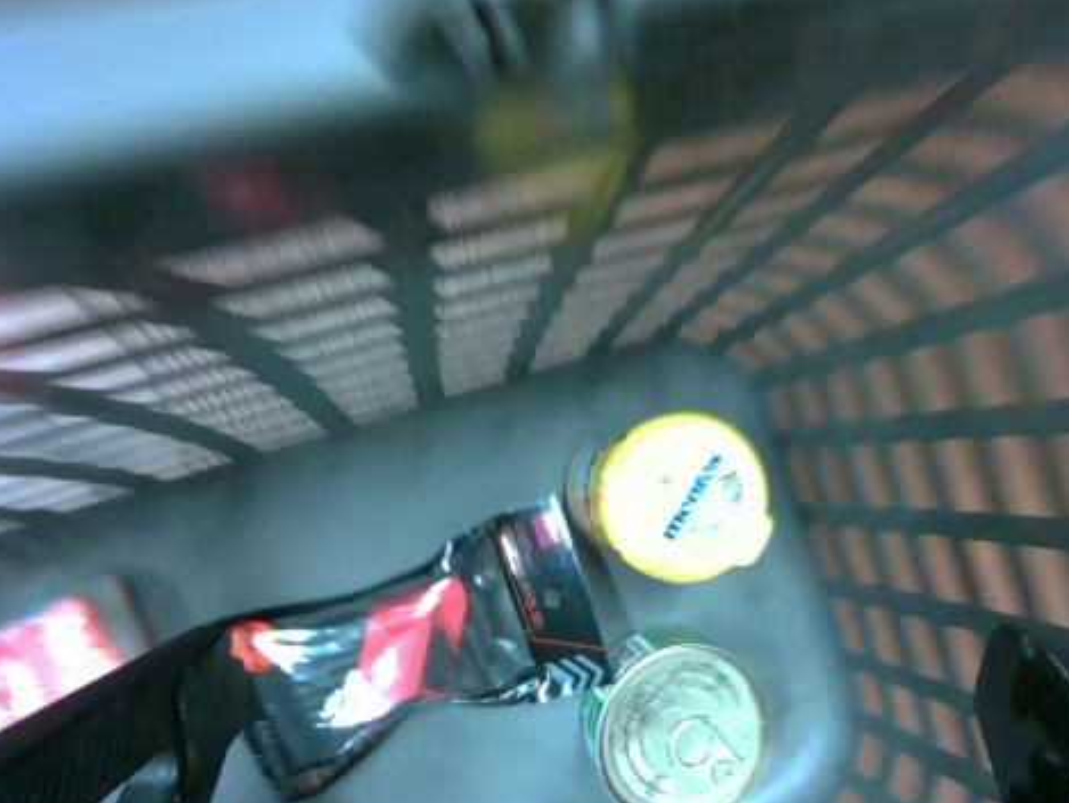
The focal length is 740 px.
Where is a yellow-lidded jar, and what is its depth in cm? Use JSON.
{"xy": [673, 498], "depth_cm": 24.1}
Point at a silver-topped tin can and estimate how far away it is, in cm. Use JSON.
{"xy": [675, 726], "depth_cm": 30.9}
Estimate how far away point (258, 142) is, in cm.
8.4
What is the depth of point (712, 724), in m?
0.312
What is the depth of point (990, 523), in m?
0.231
